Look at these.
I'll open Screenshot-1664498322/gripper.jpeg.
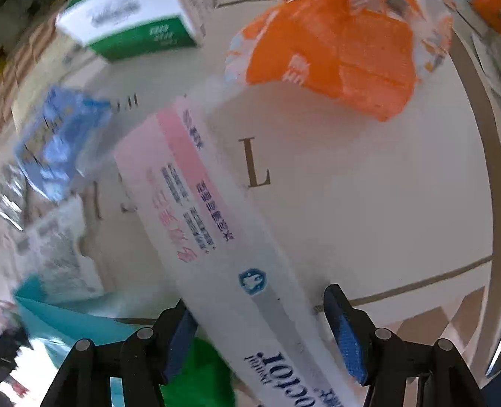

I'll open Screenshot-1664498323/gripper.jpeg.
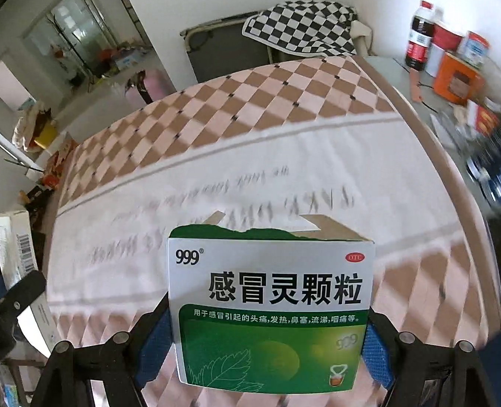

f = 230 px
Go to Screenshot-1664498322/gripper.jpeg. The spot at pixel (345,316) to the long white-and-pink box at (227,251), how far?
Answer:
About 5.7 centimetres
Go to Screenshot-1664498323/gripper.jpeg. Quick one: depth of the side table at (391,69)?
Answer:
About 43.7 centimetres
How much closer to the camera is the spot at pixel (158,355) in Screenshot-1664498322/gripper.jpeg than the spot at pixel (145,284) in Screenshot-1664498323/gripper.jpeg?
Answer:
24.7 centimetres
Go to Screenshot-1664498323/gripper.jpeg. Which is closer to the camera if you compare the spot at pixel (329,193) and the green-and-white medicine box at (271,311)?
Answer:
The green-and-white medicine box at (271,311)
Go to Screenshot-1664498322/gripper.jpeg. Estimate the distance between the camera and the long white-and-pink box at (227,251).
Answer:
About 9.6 centimetres
